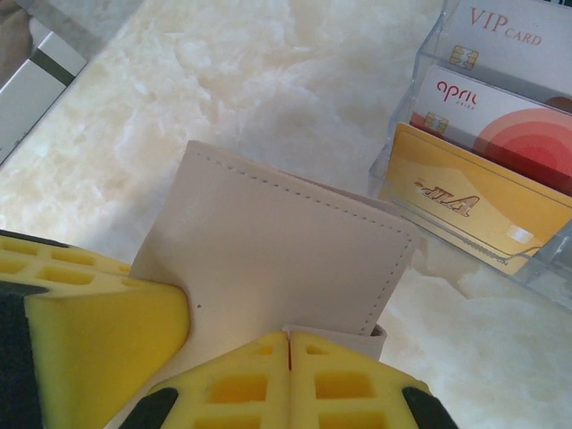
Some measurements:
| the point at (211,351) observed depth | 9.5 cm |
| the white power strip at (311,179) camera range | no white power strip visible |
